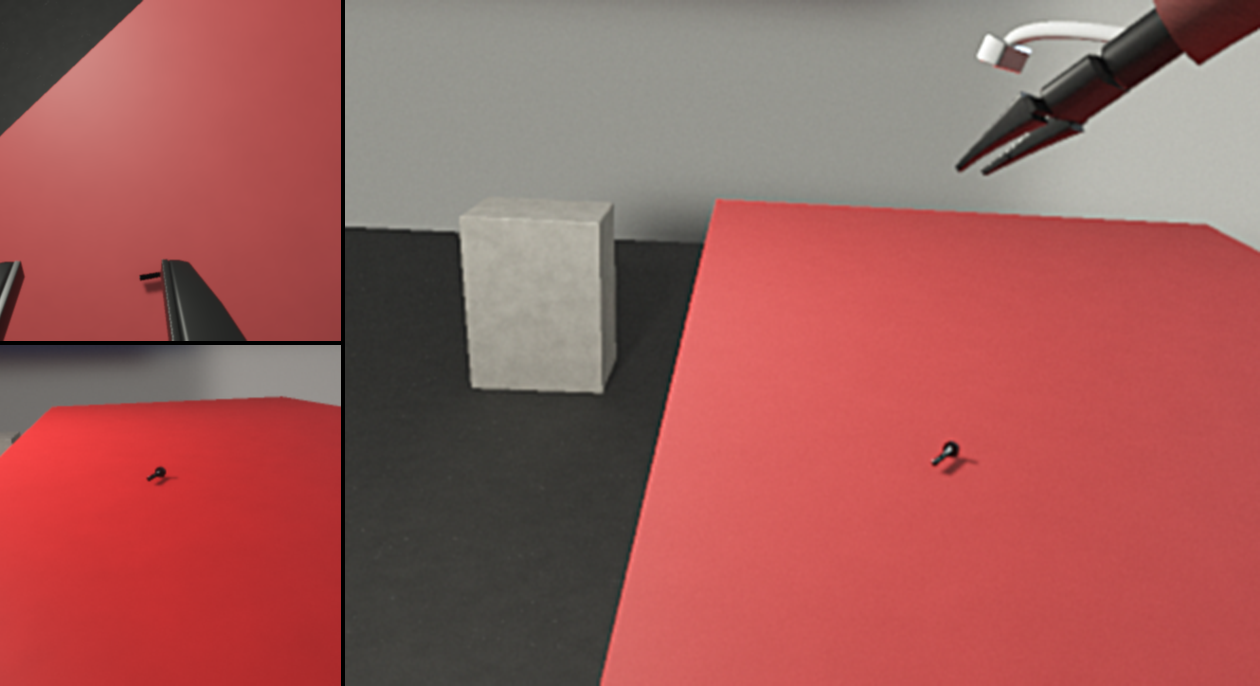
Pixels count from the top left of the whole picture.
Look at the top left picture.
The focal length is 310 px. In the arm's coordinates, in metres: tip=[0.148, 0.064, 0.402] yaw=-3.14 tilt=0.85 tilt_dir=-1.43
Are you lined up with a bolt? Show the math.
Bolt: at (149, 276)
Where the gripper would land if lowered straight down: (158, 266)
Offset right in the picture ≈ -0.010 m
Offset up in the picture ≈ -0.010 m
Picture right, in the arm's axes = (cos(yaw), sin(yaw)) = (cos(-3.14), sin(-3.14)) = (-1.000, -0.002)
Picture up, in the arm's axes = (-sin(yaw), cos(yaw)) = (0.002, -1.000)
Move = offset right × picture right + offset up × picture up = -0.010 × (-1.000, -0.002) + (-0.010) × (0.002, -1.000) = (0.010, 0.010) m
Target = tip + move = (0.148, 0.064) + (0.010, 0.010) = (0.158, 0.074) m
Distance to move = √(0.010² + 0.010²) = 0.014 m
Lined up (within 0.02 m)? 0.014 < 0.02, so yes
